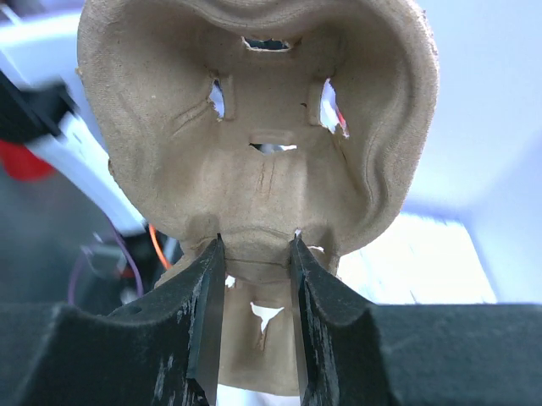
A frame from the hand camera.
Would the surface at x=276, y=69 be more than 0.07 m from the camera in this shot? Yes
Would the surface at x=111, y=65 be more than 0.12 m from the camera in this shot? No
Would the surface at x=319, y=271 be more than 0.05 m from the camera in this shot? Yes
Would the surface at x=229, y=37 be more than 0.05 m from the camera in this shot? Yes
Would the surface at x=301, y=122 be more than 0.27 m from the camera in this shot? No
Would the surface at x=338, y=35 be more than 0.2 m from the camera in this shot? No
